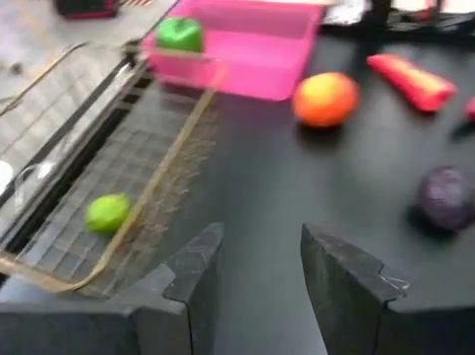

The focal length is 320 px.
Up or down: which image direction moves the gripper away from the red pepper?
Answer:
Down
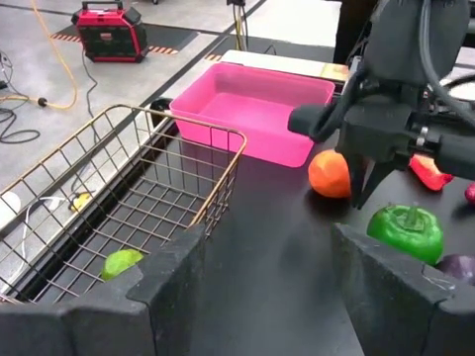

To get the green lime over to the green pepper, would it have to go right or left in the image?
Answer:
Right
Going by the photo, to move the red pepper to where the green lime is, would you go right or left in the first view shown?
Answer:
Left
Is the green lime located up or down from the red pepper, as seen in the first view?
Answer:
Down
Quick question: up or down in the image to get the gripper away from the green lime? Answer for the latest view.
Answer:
Up
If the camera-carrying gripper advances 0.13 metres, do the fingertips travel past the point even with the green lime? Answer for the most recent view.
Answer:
Nope
